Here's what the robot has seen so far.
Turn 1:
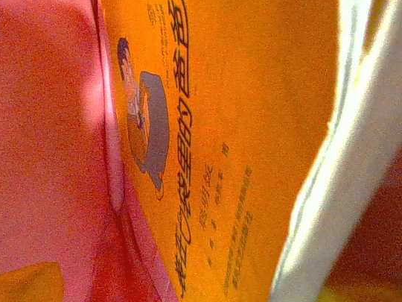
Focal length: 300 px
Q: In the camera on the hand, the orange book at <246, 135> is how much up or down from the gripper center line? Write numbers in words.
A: up: forty-six millimetres
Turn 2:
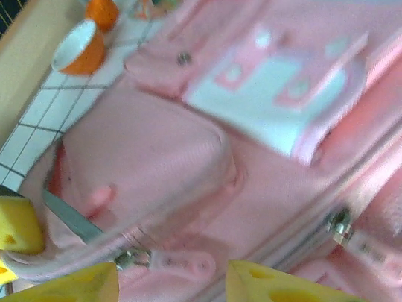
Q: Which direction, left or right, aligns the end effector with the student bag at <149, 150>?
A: left
